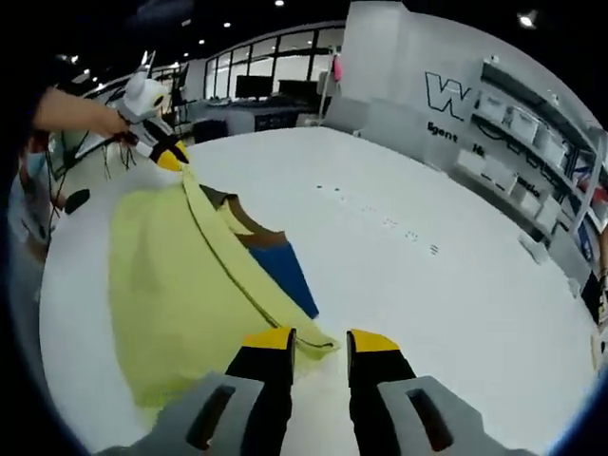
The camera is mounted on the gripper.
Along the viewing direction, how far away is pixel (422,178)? 556 millimetres
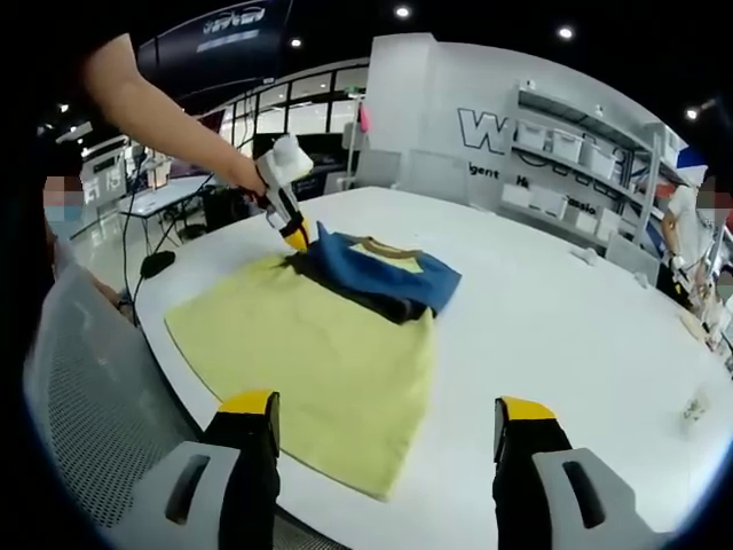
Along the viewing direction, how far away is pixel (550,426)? 66 millimetres
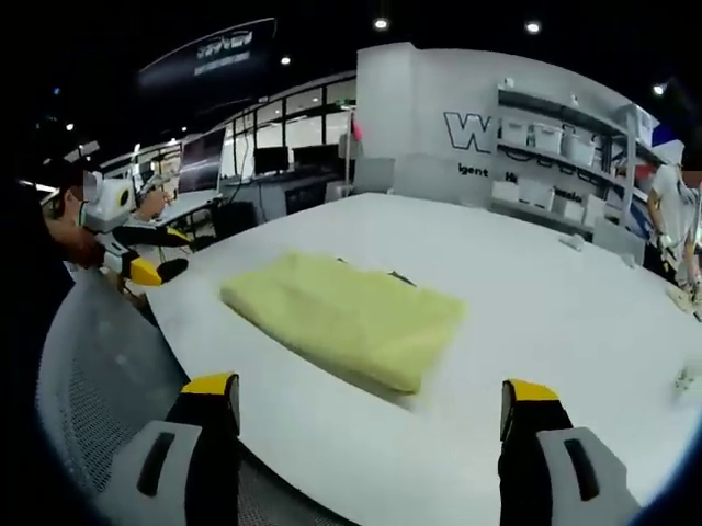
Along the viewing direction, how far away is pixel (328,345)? 254 millimetres
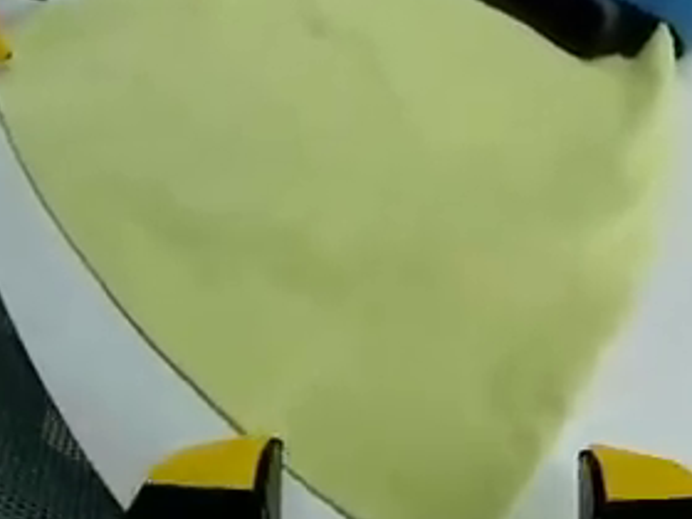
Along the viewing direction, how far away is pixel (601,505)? 77 millimetres
